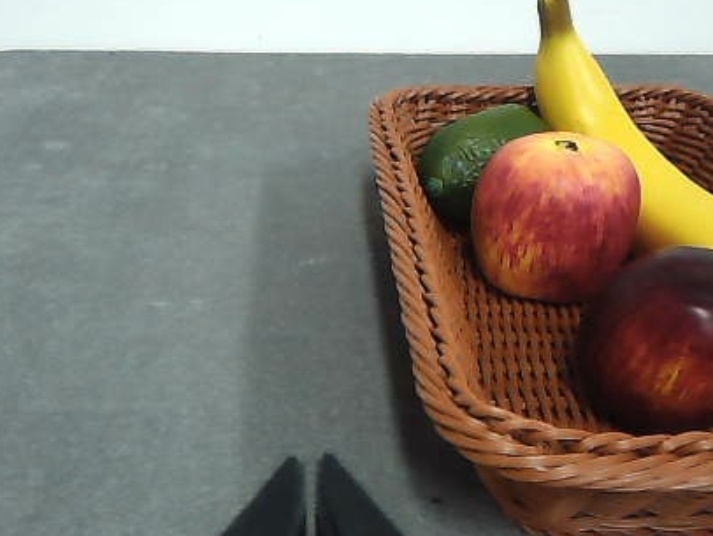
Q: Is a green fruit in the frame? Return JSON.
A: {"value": true}
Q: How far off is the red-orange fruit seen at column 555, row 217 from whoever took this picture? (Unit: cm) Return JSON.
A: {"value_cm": 32.6}
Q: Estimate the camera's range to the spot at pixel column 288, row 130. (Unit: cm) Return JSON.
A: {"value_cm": 54.7}
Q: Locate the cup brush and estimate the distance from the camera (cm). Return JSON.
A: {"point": null, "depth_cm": null}
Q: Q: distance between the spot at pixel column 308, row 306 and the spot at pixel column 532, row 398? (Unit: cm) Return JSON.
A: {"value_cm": 11.2}
